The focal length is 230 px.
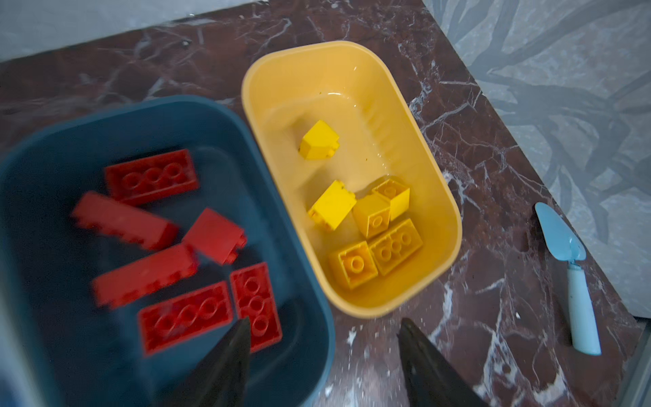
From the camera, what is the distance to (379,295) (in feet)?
0.687

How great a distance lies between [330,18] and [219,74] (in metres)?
0.186

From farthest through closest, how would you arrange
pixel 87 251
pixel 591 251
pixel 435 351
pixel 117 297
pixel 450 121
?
pixel 591 251
pixel 450 121
pixel 87 251
pixel 117 297
pixel 435 351

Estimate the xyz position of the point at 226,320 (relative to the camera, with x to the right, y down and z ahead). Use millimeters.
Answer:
(-83, 94, 194)

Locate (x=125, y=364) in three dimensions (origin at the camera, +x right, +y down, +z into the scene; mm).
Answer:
(-154, 118, 177)

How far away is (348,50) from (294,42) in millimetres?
100

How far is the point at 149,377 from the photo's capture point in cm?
18.5

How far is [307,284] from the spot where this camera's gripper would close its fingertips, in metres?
0.100

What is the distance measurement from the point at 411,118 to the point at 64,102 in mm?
347

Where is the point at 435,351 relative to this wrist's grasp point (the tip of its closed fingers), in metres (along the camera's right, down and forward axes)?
(0.037, -0.005, -0.021)

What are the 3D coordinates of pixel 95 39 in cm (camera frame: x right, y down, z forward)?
(-24.4, -16.4, 24.3)

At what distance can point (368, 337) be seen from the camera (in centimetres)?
24.8

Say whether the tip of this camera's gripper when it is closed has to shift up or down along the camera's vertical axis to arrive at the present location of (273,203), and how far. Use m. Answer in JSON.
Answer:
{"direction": "up", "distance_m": 0.049}

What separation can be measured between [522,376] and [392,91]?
1.218 feet

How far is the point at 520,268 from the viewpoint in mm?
329

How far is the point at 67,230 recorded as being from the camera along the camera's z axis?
180mm

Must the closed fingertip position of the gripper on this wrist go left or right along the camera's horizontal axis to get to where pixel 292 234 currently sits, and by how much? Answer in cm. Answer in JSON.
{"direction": "left", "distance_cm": 2.5}

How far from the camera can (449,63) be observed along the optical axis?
387 mm

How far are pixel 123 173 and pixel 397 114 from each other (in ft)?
0.904

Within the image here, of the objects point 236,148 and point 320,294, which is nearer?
point 320,294

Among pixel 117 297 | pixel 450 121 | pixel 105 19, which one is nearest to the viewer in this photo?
pixel 117 297

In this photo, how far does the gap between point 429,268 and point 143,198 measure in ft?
0.890

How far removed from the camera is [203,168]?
0.235m

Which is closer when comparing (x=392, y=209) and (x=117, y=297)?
(x=117, y=297)

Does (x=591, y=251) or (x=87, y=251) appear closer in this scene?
(x=87, y=251)

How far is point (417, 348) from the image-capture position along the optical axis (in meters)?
0.077

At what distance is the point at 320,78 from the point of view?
0.901ft
